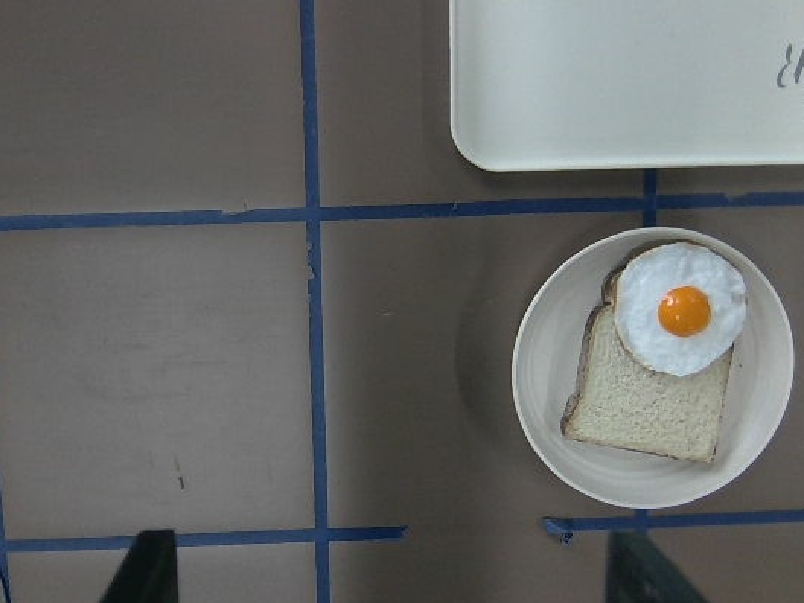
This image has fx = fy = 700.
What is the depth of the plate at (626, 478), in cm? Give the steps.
Physical size ≈ 20.2 cm
Edges: (652, 227), (652, 507)
Size in pixels = 507 - 227 = 280 px
Depth = focal length · physical size / size in pixels = 700 · 20.2 / 280 = 50.5 cm
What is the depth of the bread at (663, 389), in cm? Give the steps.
Physical size ≈ 10.7 cm
Edges: (580, 368), (722, 405)
Size in pixels = √((722 - 580)² + (405 - 368)²) = 147 px
Depth = focal length · physical size / size in pixels = 700 · 10.7 / 147 = 51.0 cm
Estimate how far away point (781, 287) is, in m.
0.516
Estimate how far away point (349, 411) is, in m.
0.522
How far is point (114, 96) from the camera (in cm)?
49.6
